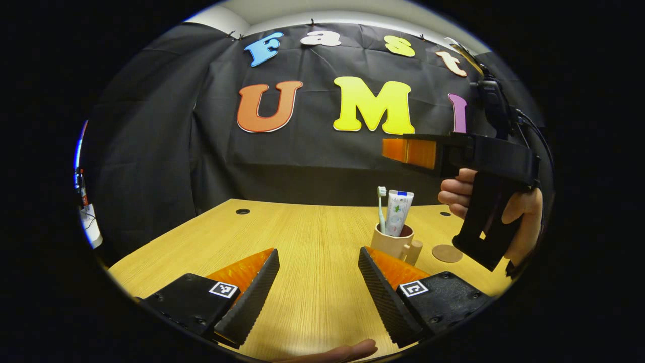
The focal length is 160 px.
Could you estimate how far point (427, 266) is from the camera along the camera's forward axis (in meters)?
0.23

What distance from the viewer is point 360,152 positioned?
0.61 m

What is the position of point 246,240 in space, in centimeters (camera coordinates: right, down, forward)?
(-16.7, 13.9, 31.8)

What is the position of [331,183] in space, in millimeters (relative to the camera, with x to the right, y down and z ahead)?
(45, -11, 633)

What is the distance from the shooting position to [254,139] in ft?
1.98

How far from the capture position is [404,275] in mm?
84

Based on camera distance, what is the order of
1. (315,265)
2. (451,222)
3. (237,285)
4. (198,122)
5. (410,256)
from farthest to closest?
(198,122)
(451,222)
(315,265)
(410,256)
(237,285)

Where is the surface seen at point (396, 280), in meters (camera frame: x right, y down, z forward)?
(0.050, 0.071, 0.080)

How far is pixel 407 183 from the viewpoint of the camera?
2.055 ft

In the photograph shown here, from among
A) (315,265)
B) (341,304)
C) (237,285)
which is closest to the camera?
(237,285)

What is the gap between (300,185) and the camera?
636mm

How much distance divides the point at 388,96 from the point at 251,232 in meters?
0.76

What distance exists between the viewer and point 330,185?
63.5cm

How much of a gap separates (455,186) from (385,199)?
1.715 ft

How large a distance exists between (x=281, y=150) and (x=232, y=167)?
234 mm

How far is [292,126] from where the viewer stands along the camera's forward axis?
1.963 ft

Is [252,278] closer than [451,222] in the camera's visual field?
Yes

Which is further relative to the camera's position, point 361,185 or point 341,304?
point 361,185

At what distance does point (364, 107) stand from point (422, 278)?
2.194ft

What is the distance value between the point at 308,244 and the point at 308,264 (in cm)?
7.4

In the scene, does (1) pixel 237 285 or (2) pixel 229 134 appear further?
(2) pixel 229 134

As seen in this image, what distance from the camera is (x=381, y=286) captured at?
0.258ft

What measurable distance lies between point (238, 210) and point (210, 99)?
0.62m
